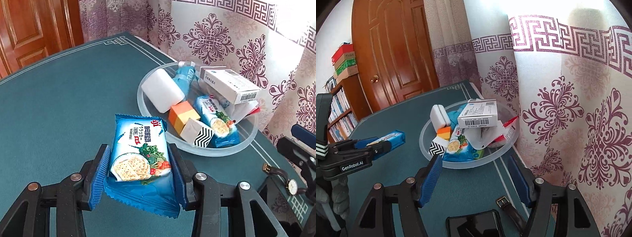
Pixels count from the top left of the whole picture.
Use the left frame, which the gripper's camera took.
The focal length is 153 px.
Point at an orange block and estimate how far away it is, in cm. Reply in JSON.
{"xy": [183, 117], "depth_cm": 21.5}
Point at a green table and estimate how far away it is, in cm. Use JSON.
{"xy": [27, 119], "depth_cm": 25.2}
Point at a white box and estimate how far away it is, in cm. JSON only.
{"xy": [229, 84], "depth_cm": 18.9}
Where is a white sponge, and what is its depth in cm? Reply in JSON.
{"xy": [160, 90], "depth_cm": 23.0}
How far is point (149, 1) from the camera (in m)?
0.48
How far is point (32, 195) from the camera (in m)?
0.06
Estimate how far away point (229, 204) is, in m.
0.06
